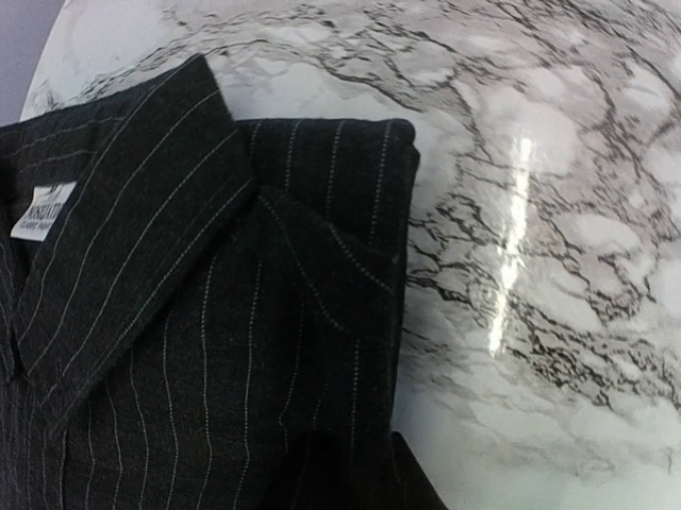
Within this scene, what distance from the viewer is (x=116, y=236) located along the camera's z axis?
0.09 meters

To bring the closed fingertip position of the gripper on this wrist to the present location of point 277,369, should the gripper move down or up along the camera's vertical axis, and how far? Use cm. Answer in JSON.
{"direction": "up", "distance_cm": 2.3}

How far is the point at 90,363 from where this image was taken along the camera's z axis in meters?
0.10

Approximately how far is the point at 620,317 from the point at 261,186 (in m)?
0.11

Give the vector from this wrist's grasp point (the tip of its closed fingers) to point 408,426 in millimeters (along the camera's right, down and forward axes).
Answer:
(16, -6, 1)

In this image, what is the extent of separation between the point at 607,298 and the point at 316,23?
0.12 m

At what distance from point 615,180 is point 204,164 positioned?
0.11 m

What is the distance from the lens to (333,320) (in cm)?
8.2

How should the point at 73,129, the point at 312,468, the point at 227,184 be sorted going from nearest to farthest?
1. the point at 312,468
2. the point at 227,184
3. the point at 73,129

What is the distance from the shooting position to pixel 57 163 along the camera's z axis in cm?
11.6

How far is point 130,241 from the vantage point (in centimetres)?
9.0

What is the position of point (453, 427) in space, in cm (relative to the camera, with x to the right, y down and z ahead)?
(3.0, 4.6, 9.0)

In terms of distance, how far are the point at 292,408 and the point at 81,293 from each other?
0.08 meters

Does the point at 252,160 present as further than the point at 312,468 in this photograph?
Yes

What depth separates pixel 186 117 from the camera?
0.288 feet

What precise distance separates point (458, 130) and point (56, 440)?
0.19 meters

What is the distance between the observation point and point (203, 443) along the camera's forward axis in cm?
9.8

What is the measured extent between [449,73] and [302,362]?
9.2 cm

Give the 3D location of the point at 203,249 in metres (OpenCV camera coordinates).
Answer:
(-0.040, -0.004, 0.094)

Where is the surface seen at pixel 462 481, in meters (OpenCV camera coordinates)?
(0.034, 0.065, 0.089)

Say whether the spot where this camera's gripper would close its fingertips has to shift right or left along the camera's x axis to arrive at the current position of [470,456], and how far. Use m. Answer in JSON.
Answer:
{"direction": "right", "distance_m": 0.034}

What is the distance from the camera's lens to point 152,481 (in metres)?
0.10

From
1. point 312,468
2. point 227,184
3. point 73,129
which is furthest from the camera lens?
point 73,129

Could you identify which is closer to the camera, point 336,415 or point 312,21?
point 336,415

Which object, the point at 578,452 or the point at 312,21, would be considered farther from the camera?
the point at 312,21

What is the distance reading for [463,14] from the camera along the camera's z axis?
9.0 centimetres

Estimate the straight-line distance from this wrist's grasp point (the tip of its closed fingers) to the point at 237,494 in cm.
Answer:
4.3
